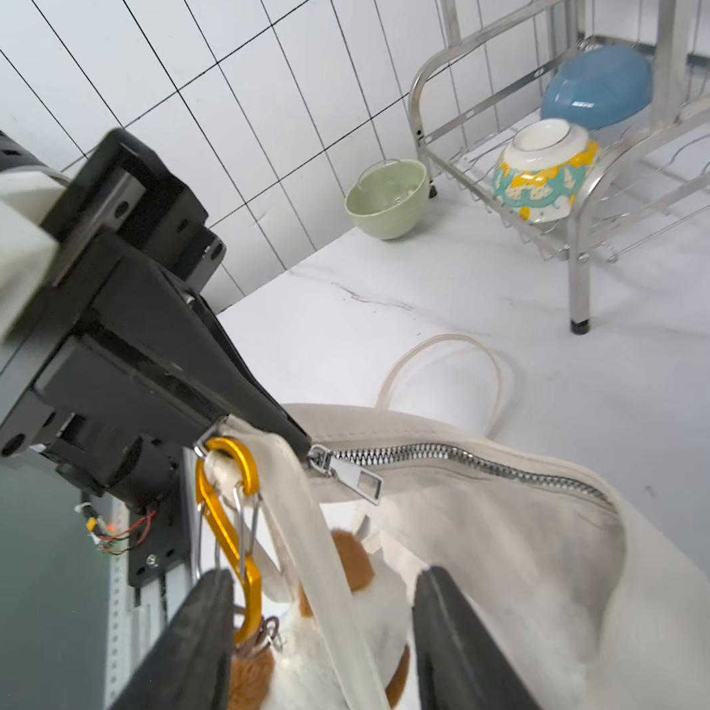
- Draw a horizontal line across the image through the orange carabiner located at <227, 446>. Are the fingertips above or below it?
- Below.
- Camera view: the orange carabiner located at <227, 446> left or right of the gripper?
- Left!
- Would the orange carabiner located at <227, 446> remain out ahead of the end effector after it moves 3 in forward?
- No.
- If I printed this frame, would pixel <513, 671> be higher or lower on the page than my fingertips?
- Lower.
